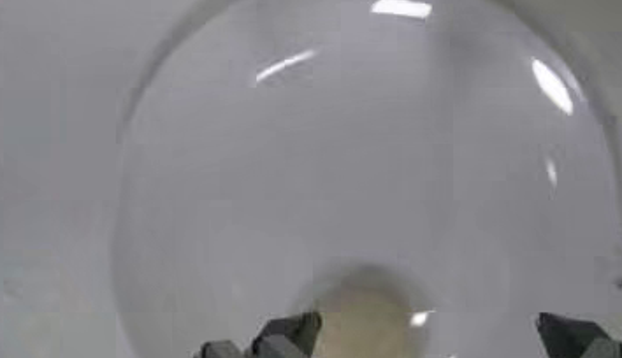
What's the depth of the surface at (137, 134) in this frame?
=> Roughly 34.9cm from the viewpoint.
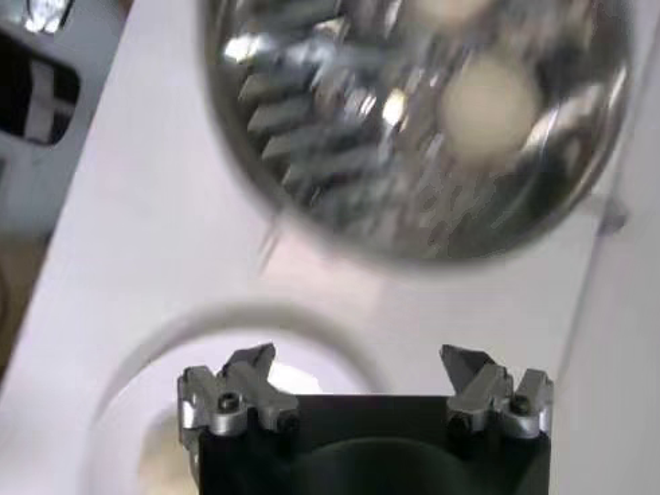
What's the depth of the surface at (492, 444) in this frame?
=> Roughly 14.0cm from the viewpoint.
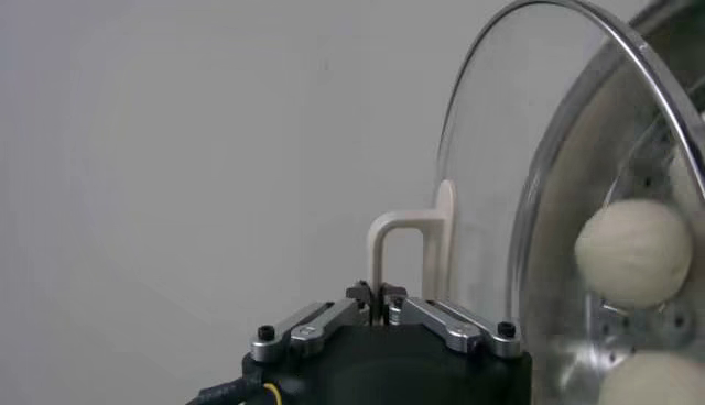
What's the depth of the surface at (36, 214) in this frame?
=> Roughly 55.4cm from the viewpoint.
